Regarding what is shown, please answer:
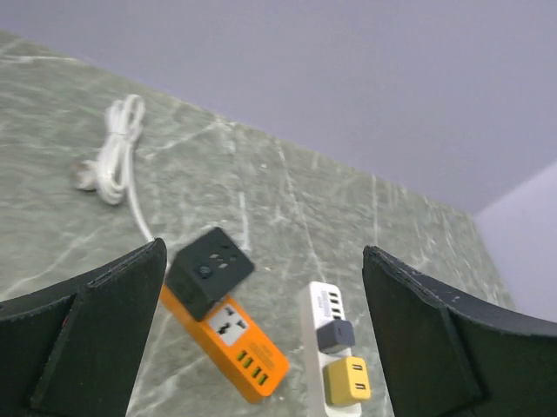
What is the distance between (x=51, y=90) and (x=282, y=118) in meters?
0.36

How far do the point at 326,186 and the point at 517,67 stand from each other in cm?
37.1

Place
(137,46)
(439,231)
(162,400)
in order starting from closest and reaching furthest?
1. (162,400)
2. (137,46)
3. (439,231)

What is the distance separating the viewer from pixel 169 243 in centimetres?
41.0

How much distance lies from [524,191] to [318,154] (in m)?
0.52

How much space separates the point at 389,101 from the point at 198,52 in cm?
33.4

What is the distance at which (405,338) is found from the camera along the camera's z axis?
10.2 cm

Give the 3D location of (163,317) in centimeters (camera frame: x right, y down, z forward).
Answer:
(-12.0, 11.3, 35.7)

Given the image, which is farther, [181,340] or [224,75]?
[224,75]

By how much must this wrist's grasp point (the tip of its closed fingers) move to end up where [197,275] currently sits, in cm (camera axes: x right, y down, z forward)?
(-6.5, 4.0, 15.4)

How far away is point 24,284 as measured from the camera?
313 millimetres

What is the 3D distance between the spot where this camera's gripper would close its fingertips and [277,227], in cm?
36.5

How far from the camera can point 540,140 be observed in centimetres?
69.2

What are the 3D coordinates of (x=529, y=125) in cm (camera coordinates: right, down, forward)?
(49.4, -16.7, 65.9)

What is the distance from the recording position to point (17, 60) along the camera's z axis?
0.46 m

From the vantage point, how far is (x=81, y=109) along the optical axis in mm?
463

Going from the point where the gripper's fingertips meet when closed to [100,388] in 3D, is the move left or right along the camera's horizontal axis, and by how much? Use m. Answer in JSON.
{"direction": "left", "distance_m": 0.044}

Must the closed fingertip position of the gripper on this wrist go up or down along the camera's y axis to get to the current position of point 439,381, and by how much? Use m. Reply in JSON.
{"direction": "down", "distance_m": 0.023}

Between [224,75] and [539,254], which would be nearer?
[224,75]

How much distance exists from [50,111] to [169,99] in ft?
0.59

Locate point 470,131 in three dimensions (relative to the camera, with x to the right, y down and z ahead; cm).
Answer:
(38.1, -15.6, 66.6)

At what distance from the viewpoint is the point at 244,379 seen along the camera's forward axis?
0.34m

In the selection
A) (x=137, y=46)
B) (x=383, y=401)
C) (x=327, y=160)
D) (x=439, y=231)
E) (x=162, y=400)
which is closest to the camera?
(x=162, y=400)

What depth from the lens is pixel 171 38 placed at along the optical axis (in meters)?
0.50

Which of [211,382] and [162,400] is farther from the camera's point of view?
[211,382]

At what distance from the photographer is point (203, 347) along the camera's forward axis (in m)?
0.35

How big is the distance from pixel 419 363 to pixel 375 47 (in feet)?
1.76
